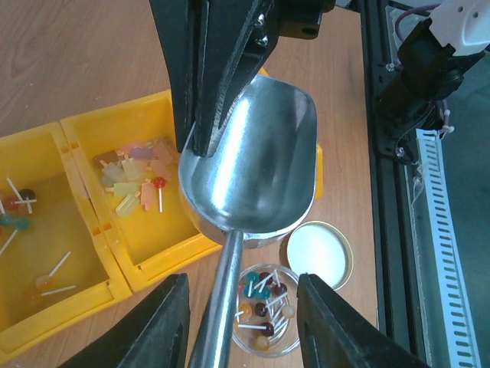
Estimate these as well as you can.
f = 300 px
Operator: fingertips to the metal scoop, forward component along the tool axis only?
Robot: 5.7 cm
Operator: Up or down, and how much, to bring the fingers in line with the metal scoop in the wrist camera picture?
Robot: up 0.6 cm
